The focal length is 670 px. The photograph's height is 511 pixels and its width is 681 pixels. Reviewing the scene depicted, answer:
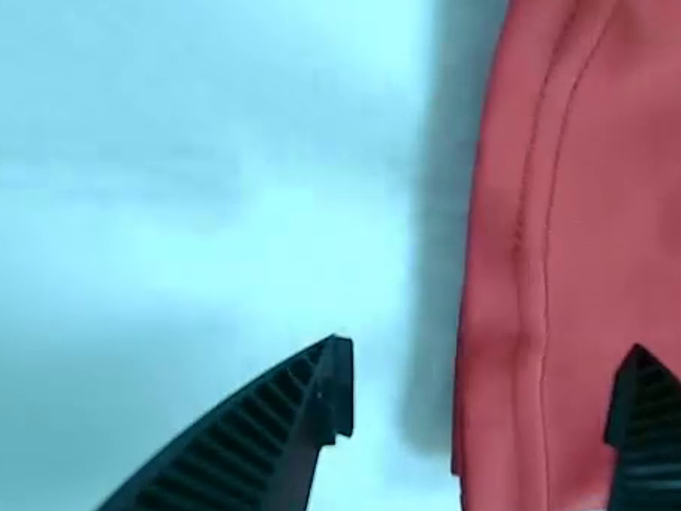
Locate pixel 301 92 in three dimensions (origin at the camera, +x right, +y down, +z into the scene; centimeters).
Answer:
(-0.8, -3.3, 13.8)

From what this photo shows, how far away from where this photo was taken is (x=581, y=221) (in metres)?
0.146

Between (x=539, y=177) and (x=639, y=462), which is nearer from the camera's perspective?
(x=639, y=462)

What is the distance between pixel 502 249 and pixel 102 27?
92 millimetres

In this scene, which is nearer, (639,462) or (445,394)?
(639,462)

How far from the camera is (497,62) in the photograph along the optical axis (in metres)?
0.128

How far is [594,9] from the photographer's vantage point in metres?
0.122

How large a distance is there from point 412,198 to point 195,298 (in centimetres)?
5.5

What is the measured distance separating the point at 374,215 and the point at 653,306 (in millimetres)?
69

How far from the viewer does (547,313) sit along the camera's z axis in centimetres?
15.3

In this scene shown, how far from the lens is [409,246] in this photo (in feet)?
0.496

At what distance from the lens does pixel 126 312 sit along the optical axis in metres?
0.161

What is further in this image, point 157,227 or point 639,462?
point 157,227

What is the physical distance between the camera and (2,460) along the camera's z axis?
0.181 meters

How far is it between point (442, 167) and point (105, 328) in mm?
87

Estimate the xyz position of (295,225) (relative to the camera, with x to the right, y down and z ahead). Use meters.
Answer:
(-0.010, -0.007, 0.150)

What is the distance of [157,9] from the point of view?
134 millimetres

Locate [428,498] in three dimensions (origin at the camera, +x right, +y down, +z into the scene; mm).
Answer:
(24, 66, 183)

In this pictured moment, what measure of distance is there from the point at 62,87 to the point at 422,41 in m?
0.073

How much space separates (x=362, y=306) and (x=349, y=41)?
5.9cm

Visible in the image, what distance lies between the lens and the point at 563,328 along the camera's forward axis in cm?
15.8
